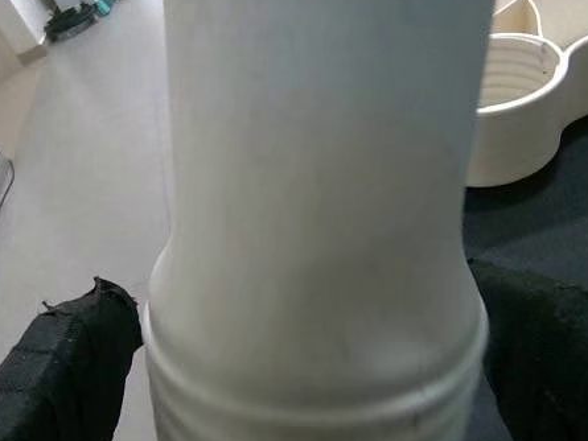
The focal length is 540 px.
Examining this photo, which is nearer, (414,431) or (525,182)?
(414,431)

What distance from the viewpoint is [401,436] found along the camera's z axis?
6.5cm

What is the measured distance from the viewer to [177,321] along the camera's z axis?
6.9 cm

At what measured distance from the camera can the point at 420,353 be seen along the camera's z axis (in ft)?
0.213

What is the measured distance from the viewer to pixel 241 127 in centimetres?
5.8

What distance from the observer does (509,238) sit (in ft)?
0.606

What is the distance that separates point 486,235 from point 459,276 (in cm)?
13.0

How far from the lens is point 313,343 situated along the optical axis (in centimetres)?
6.3

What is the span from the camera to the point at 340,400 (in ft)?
0.206

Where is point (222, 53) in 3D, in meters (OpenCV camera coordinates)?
(-0.008, -0.018, 0.059)

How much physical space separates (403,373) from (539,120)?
0.154 m

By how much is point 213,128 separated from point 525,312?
2.10 inches

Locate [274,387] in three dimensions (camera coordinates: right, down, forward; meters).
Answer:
(-0.002, 0.020, 0.063)

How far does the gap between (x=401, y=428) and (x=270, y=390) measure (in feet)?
0.055

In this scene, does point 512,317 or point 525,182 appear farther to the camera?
point 525,182

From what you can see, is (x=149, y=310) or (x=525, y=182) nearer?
(x=149, y=310)

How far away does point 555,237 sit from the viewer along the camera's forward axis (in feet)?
0.587
